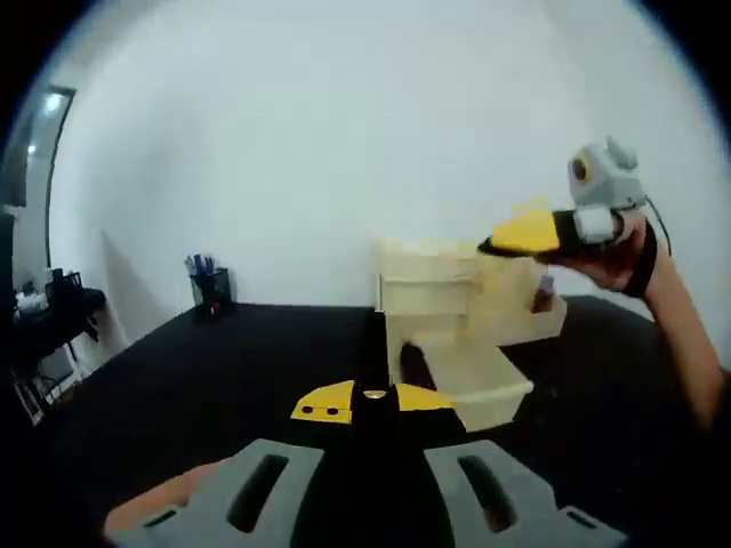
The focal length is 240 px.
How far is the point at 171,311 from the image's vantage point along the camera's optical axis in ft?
1.779

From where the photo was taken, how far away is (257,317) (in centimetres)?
45.3

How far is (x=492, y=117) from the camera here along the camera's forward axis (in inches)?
17.35

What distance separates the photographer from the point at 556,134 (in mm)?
438

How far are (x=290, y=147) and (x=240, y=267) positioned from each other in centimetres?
30.1

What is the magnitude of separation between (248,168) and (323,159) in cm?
18.1

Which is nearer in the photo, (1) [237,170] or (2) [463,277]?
(2) [463,277]

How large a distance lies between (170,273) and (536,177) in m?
1.022

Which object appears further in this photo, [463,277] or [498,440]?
[463,277]

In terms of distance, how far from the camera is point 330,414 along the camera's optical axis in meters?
0.075

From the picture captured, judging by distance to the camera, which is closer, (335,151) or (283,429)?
(283,429)

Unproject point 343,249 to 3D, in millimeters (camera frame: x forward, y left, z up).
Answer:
(513, 58, 52)

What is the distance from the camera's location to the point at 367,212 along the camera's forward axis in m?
0.496

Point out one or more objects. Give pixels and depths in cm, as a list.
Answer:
- black pen holder (209, 285): 43.8 cm
- small purple-and-red bottle (545, 292): 35.1 cm
- black table (229, 377): 25.6 cm

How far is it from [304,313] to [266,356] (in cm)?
18.1

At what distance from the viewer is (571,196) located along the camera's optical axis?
1.573ft

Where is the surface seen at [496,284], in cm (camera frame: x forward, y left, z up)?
(42.1, -24.1, -2.1)

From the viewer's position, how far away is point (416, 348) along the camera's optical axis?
0.298 meters
